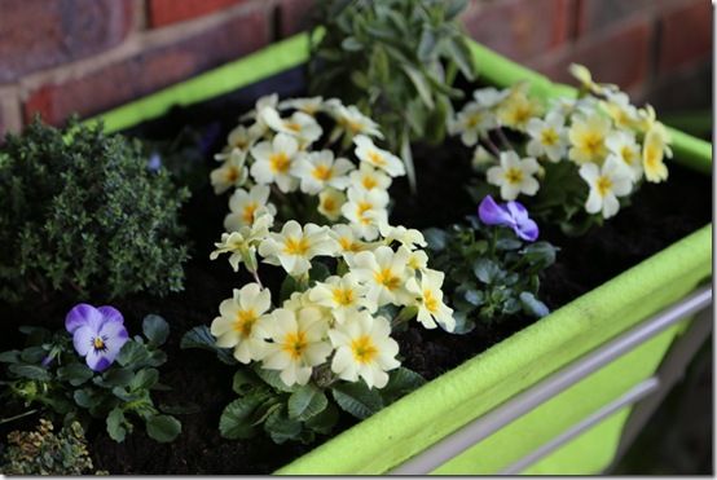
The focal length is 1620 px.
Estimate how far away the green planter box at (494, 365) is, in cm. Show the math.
Edge pixels: (103, 119), (709, 275)
Actual size ≈ 34.6 cm
Size in pixels = √((709 − 103)² + (275 − 119)²) = 626 px
Distance = focal length × actual size ÷ size in pixels = 1620 × 34.6 ÷ 626 = 89.5 cm
